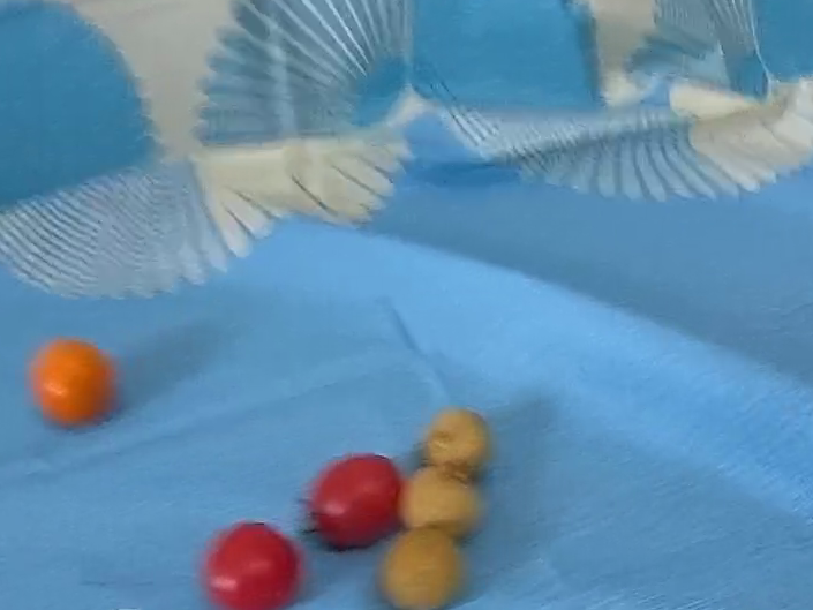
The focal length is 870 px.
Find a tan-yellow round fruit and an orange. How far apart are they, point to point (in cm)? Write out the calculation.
Tan-yellow round fruit: at (420, 577), depth ≈ 25.7 cm
Orange: at (74, 379), depth ≈ 32.6 cm
Difference across the image ≈ 15.4 cm
Depth difference = 32.6 − 25.7 = 6.9 cm
Distance = √(difference across the image² + depth difference²) = √(15.4² + 6.9²) = 16.9 cm
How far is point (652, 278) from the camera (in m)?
0.399
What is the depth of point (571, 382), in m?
0.327
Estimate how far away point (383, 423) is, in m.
0.328
